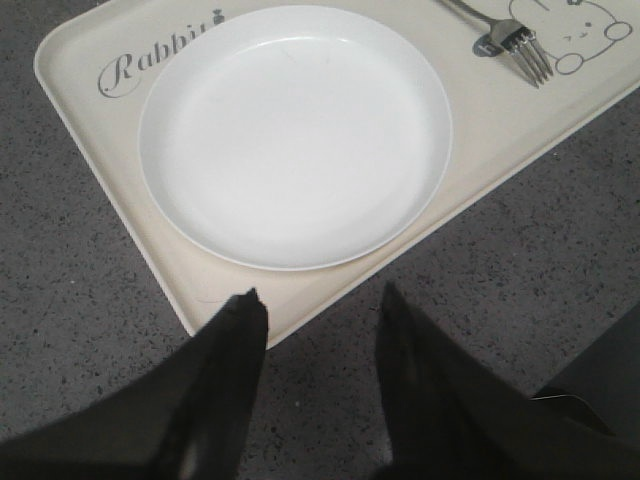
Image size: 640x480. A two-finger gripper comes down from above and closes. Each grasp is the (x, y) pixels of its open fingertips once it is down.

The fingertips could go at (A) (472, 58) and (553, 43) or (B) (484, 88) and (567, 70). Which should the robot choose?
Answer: A

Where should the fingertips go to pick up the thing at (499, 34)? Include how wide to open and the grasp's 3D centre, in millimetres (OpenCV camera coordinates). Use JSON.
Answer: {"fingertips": [[490, 76], [530, 21]], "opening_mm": 57, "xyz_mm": [127, -113, 329]}

